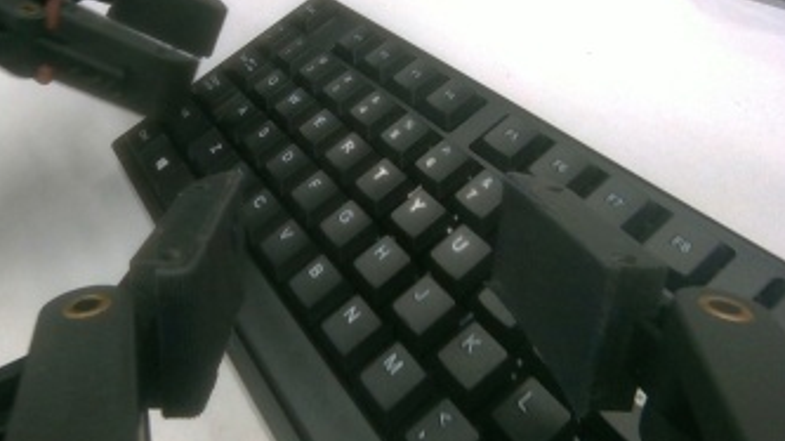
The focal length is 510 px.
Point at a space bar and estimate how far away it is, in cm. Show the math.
Pixel: (298, 392)
Edges: (257, 402), (318, 358)
Size in pixels = sqrt((318 - 257)**2 + (402 - 358)**2) = 75 px
Actual size ~ 2.2 cm
Depth = focal length * actual size / size in pixels = 510 * 2.2 / 75 = 15.0 cm
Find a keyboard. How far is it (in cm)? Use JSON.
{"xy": [383, 354], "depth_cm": 13.9}
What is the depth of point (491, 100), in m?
0.183
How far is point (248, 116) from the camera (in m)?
0.215
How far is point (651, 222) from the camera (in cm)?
13.8
